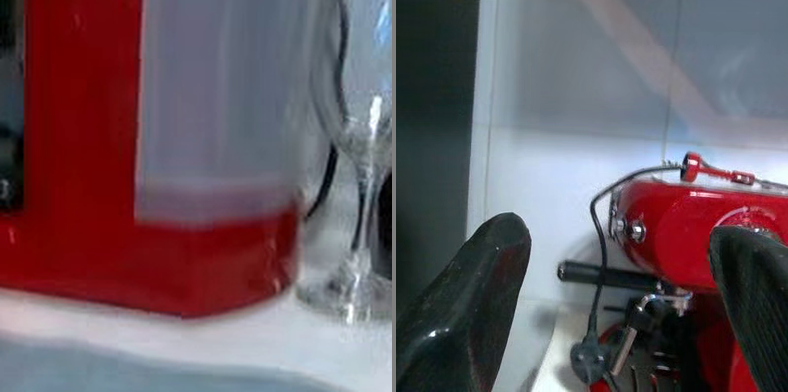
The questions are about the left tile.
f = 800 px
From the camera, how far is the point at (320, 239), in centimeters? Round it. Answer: 52 centimeters.
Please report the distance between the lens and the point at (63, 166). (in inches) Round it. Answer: 16 inches.
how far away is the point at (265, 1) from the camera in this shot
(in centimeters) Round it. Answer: 41 centimeters.
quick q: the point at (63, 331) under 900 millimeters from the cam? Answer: Yes.
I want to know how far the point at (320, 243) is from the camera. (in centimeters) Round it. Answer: 52 centimeters.
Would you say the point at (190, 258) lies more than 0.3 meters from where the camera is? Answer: Yes.
